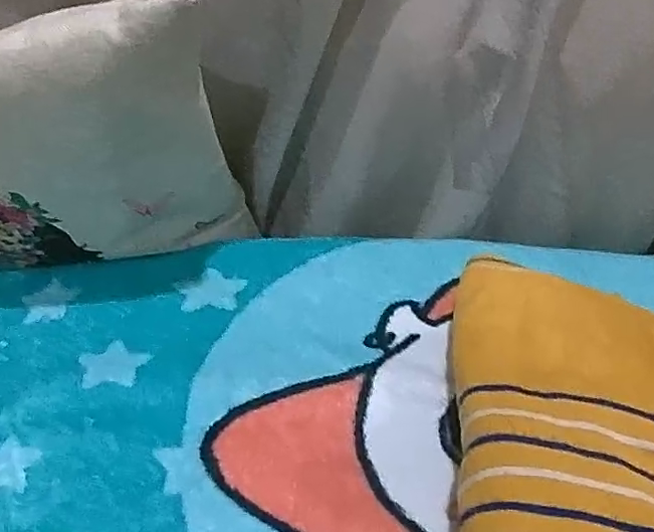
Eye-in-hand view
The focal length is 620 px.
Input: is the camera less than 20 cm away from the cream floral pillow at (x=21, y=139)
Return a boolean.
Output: false
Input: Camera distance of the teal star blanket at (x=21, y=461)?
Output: roughly 39.2 cm
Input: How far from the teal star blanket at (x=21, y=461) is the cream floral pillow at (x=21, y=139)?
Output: roughly 22.6 cm
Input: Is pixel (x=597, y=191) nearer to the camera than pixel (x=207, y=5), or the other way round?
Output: pixel (x=207, y=5)
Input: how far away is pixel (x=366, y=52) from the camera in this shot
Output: roughly 48.2 cm
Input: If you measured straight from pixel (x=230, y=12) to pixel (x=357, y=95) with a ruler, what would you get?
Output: roughly 12.5 cm
